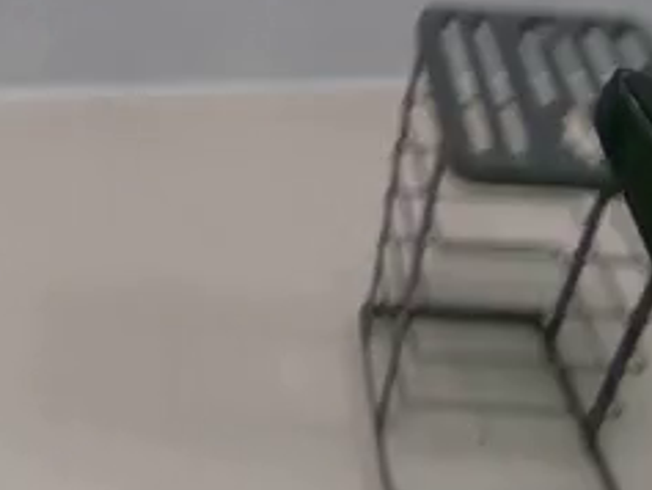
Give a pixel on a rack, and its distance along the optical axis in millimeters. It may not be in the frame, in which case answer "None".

column 510, row 273, 653 millimeters

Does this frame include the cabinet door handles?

no

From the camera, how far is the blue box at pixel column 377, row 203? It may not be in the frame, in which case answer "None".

None

